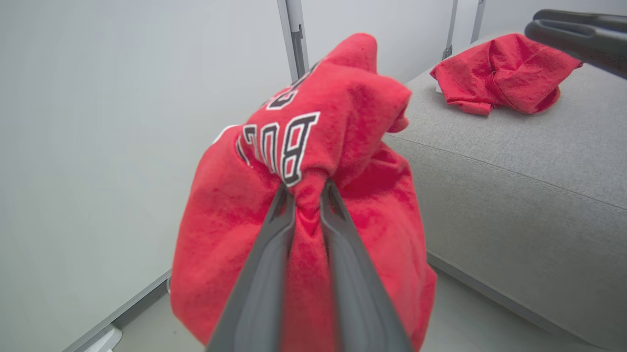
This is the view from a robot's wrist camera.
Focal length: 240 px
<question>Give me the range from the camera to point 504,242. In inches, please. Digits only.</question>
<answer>13.5</answer>
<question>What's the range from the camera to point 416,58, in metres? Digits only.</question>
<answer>1.139</answer>
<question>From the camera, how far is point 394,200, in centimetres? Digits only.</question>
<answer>12.0</answer>
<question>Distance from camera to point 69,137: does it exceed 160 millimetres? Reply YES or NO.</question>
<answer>YES</answer>
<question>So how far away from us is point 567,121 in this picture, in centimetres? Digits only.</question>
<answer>34.0</answer>
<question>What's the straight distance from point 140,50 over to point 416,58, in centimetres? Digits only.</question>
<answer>113.0</answer>
